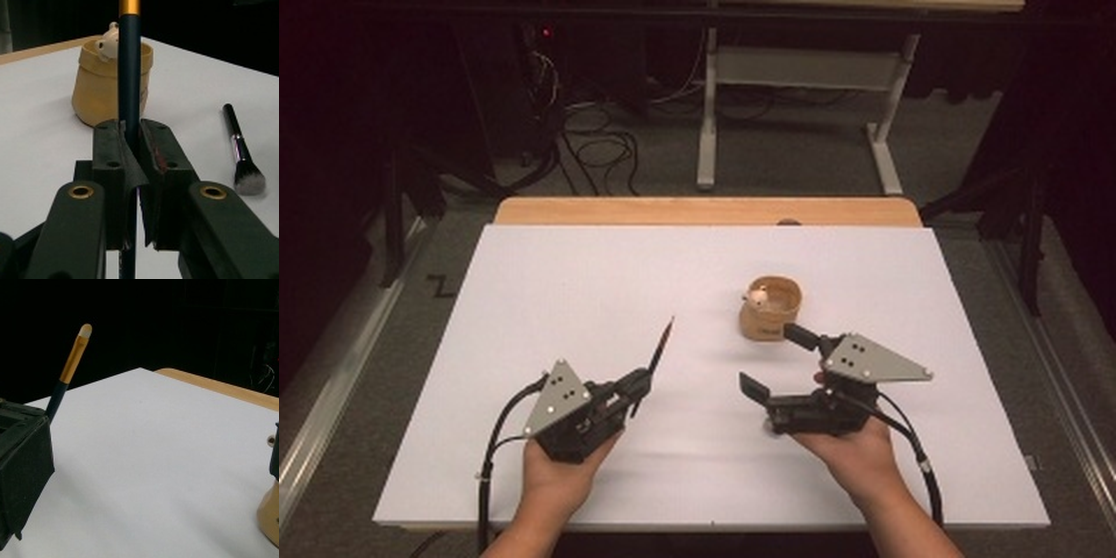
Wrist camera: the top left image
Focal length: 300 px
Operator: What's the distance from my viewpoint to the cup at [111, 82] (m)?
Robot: I'd estimate 0.288 m.
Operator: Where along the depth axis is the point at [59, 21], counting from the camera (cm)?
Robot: 214.6 cm from the camera.
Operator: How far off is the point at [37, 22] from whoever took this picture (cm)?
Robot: It's 195.8 cm away.
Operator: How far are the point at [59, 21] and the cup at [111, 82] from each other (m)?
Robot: That's roughly 2.108 m.
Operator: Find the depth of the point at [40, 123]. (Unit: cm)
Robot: 31.4 cm from the camera.
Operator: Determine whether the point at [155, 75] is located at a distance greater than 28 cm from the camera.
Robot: Yes
